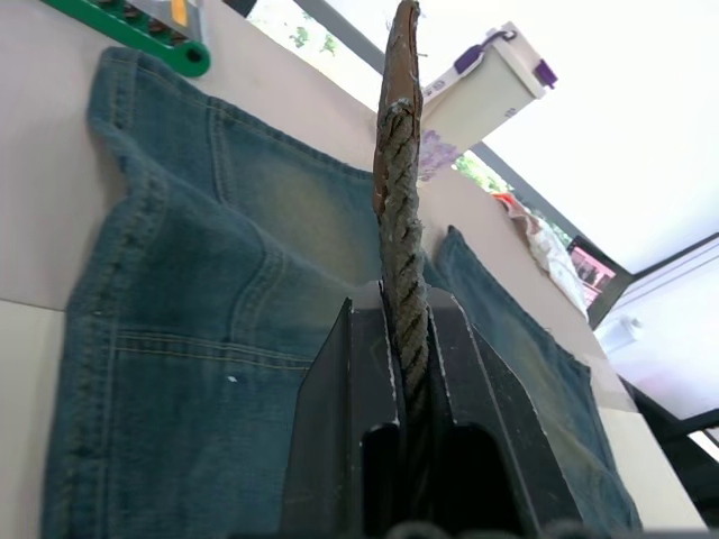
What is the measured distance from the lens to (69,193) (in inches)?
8.05

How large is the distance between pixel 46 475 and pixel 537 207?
3.692 feet

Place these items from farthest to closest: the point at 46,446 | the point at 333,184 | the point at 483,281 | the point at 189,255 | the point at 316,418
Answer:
the point at 483,281
the point at 333,184
the point at 189,255
the point at 46,446
the point at 316,418

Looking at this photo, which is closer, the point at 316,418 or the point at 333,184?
the point at 316,418

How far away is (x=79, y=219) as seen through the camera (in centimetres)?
20.0

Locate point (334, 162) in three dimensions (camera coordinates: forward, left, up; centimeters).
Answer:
(41.2, 2.3, 9.8)

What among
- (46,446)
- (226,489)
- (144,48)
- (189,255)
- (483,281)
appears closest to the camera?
(46,446)

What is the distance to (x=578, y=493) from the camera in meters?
0.372

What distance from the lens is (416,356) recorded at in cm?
6.8

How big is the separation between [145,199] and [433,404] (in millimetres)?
206

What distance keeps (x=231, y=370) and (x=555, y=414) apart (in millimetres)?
351

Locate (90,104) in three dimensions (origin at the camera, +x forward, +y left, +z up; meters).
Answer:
(0.246, 0.151, 0.092)

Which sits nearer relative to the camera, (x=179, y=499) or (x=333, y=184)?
(x=179, y=499)

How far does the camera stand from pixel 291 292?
0.261 metres

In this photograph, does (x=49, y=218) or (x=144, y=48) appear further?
(x=144, y=48)

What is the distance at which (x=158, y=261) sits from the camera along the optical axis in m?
0.207

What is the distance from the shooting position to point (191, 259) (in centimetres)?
21.9

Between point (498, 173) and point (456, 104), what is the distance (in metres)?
0.555

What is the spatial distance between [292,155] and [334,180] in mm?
45

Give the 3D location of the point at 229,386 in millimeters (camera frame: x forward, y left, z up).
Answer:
(202, 59, -54)

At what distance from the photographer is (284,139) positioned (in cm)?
37.1

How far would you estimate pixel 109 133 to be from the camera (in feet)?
0.780

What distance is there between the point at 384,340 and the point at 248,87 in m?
0.389
